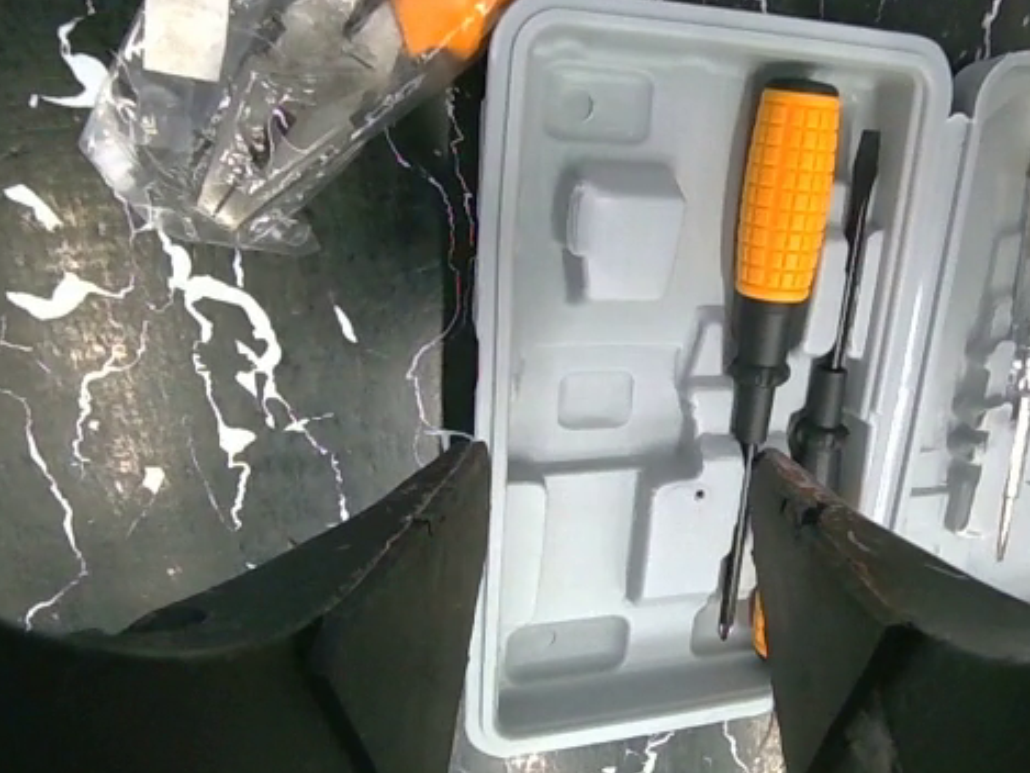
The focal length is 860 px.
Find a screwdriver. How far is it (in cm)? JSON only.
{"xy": [787, 187], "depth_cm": 21.3}
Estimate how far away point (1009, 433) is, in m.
0.274
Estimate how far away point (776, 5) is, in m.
0.223
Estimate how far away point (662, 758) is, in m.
0.291
